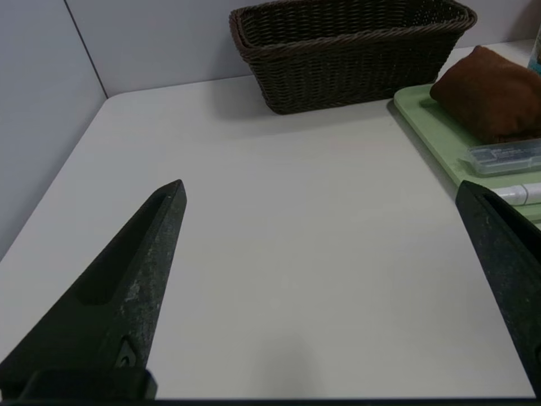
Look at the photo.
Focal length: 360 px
**Judging from the image, how far is the tray at column 439, row 135 from the point at column 262, row 141 (m)?**
Somewhere around 0.204 m.

**What's the depth of the point at column 262, row 141 in this frame (m)?**
About 0.442 m.

**Let me know the depth of the point at column 529, row 198. Use m.**
Estimated at 0.297 m.

**How much distance separates the camera from the tray at column 439, row 135 (m)?**
0.400 m from the camera.

**Work out how far the point at column 430, row 70 is from the camera's viewpoint. Use m.**
0.457 m, roughly.

**What is the depth separation between the point at column 168, row 317 and the point at column 92, row 23, the farther of the two (m)?**
Around 0.287 m, I think.

